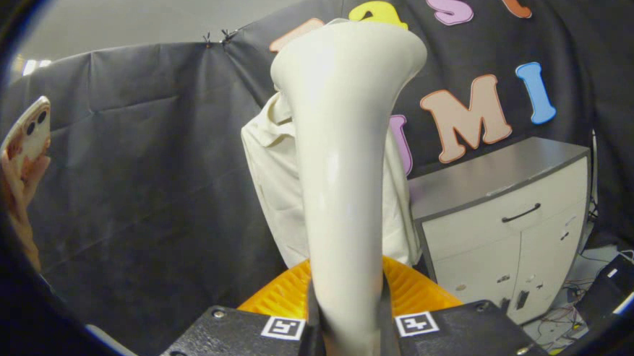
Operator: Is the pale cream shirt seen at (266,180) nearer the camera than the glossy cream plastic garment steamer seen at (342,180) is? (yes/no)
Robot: no
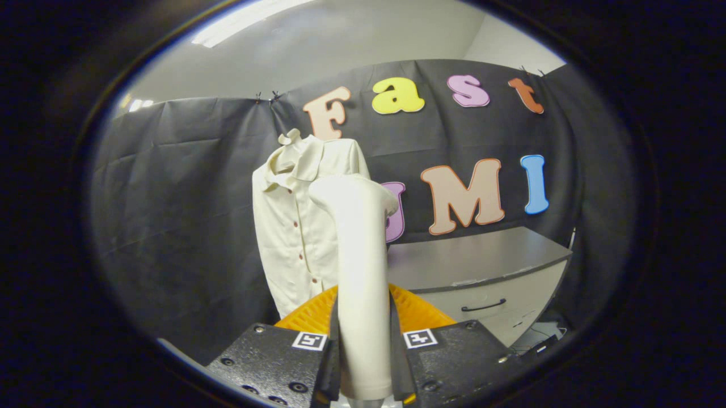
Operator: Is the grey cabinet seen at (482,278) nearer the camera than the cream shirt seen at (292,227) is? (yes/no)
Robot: yes
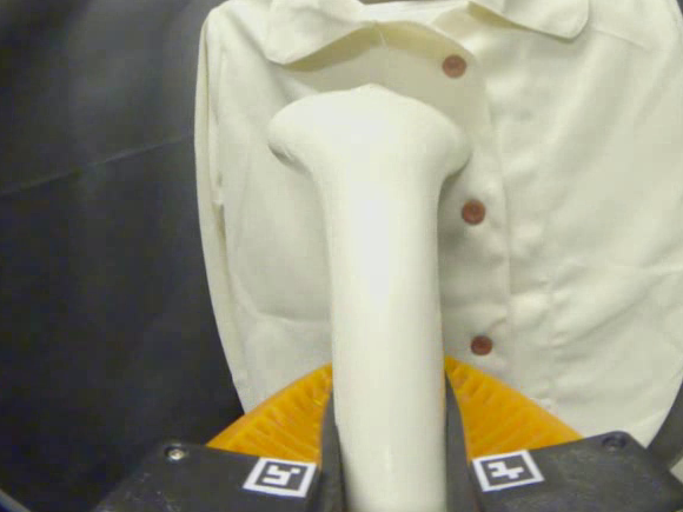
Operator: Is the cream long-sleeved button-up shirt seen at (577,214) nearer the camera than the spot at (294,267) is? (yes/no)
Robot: yes
